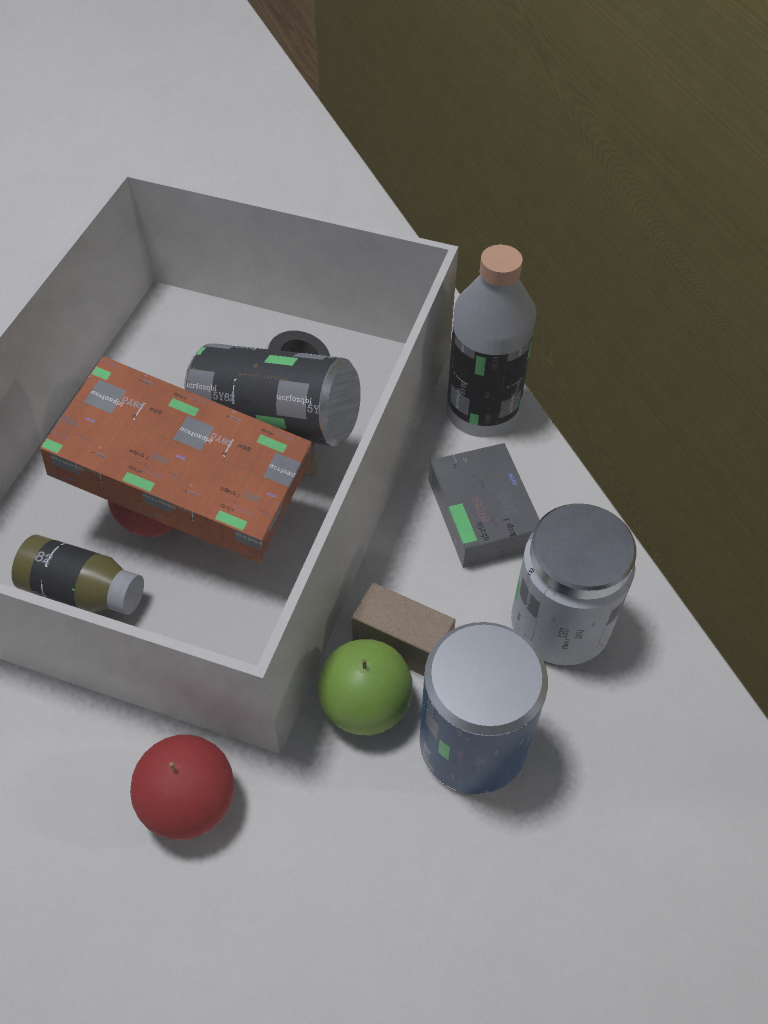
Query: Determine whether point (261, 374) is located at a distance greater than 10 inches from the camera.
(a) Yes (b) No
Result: a
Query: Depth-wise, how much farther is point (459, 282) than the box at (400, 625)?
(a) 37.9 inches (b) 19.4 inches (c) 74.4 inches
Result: a
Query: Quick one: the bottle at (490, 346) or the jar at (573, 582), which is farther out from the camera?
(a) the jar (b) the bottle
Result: b
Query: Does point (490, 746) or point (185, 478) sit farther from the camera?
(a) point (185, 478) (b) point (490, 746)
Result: a
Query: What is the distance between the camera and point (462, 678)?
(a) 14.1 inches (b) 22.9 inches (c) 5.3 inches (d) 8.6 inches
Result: b
